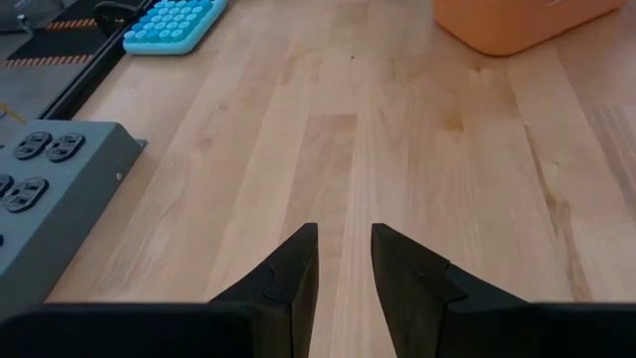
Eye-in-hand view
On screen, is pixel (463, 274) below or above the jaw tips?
below

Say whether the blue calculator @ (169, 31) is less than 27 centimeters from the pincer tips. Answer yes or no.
no

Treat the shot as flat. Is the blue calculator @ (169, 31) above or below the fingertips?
above

